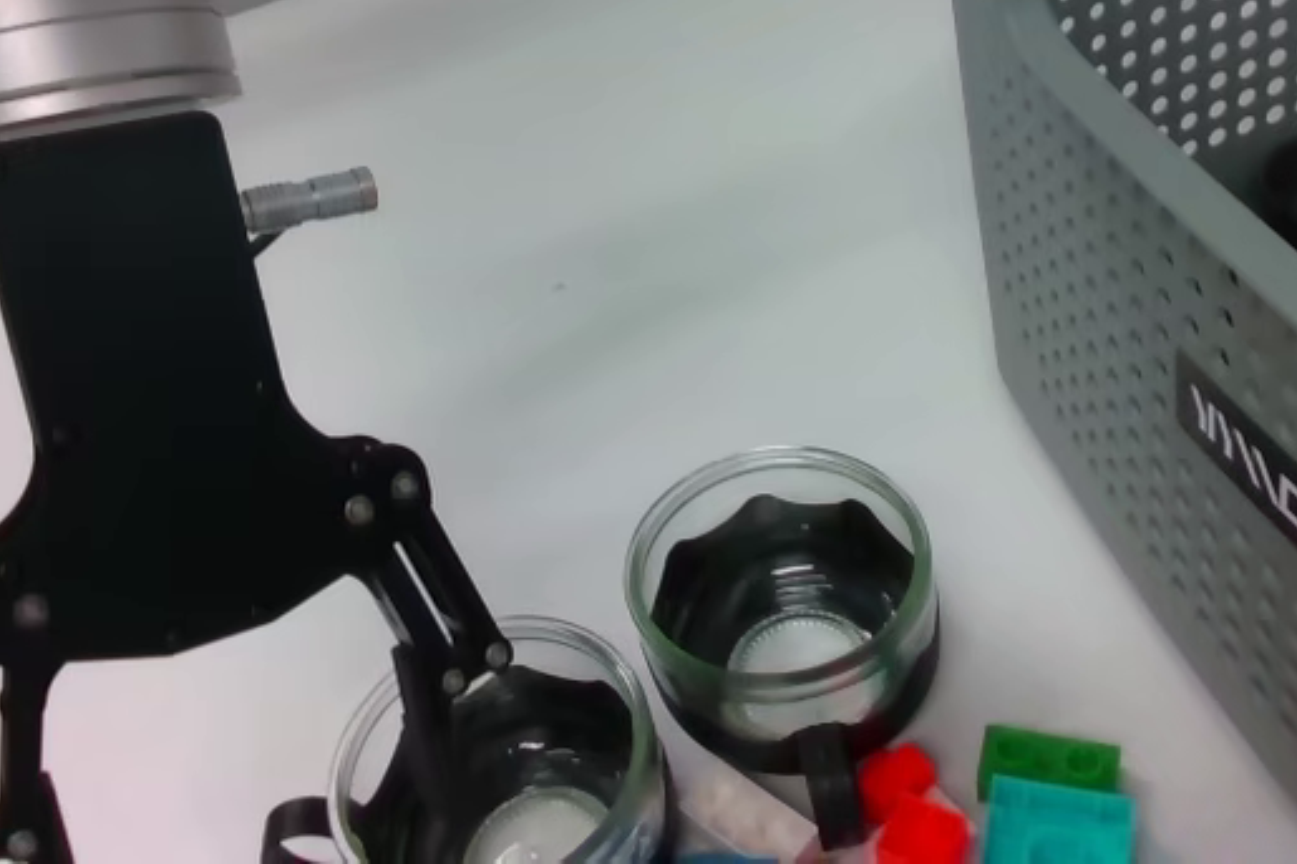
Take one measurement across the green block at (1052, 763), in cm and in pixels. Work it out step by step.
Physical size: about 3.2 cm
Opposite edges: (980, 763), (1119, 763)
Size in the image = 1119 - 980 = 139 px
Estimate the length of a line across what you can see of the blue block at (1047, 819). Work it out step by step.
Physical size: about 3.2 cm
Opposite edges: (988, 819), (1132, 819)
Size in the image = 1132 - 988 = 144 px
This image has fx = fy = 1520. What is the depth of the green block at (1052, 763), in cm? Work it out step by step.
Depth = focal length * physical size / size in the image = 1520 * 3.2 / 139 = 35.0 cm
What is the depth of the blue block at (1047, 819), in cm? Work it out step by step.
Depth = focal length * physical size / size in the image = 1520 * 3.2 / 144 = 33.8 cm
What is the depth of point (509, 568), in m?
0.457
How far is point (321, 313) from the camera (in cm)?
57.3
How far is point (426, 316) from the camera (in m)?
0.558
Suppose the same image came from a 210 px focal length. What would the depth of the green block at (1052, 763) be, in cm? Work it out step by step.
Depth = focal length * physical size / size in the image = 210 * 3.2 / 139 = 4.8 cm
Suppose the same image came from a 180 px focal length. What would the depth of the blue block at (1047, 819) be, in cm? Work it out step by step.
Depth = focal length * physical size / size in the image = 180 * 3.2 / 144 = 4.0 cm
